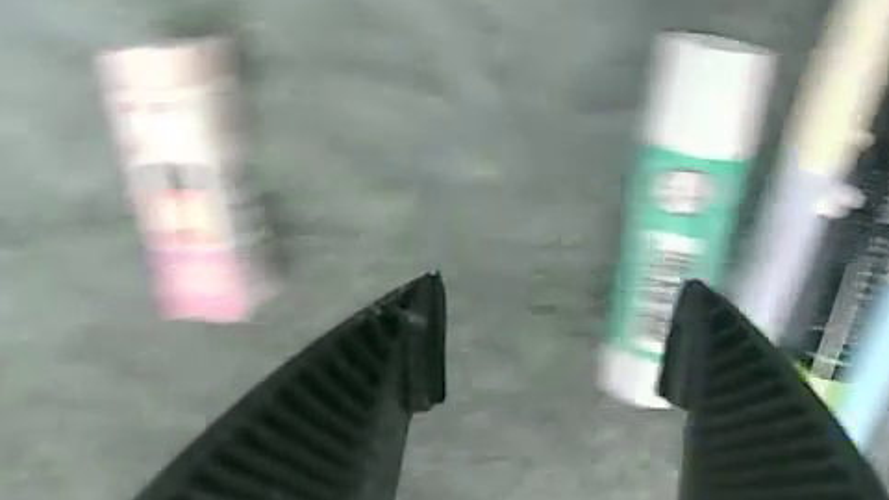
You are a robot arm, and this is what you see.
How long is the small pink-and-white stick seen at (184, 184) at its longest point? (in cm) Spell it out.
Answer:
Six centimetres.
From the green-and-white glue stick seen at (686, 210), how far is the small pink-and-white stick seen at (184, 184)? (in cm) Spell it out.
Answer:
Ten centimetres.
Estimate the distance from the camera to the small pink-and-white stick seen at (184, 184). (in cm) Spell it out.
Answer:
Seventeen centimetres.
